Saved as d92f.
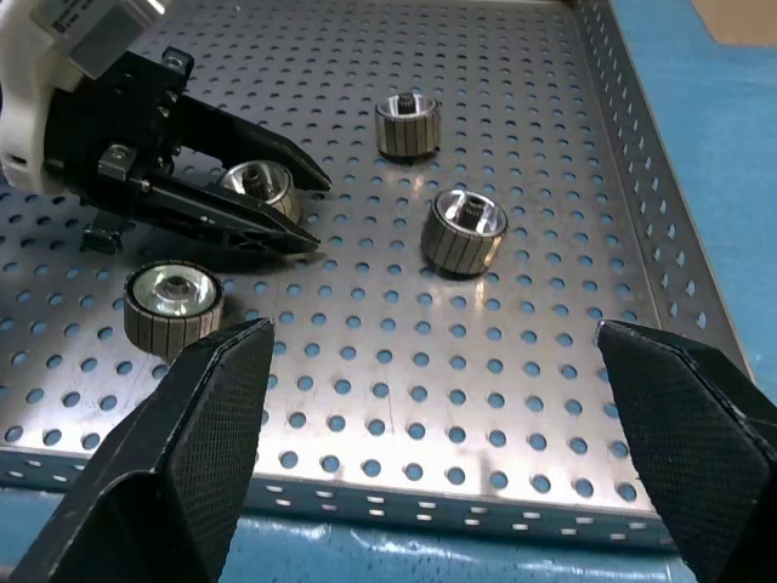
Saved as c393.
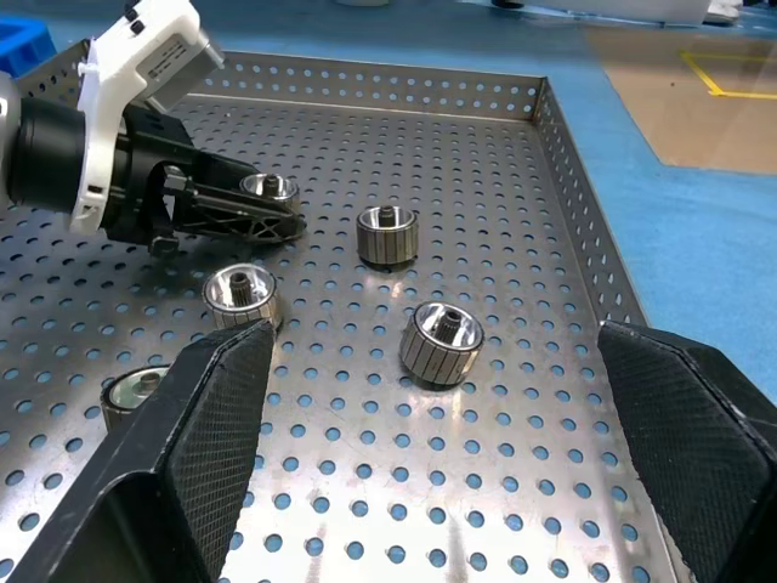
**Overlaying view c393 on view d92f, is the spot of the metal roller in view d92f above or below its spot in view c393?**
above

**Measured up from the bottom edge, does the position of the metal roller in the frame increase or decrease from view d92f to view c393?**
decrease

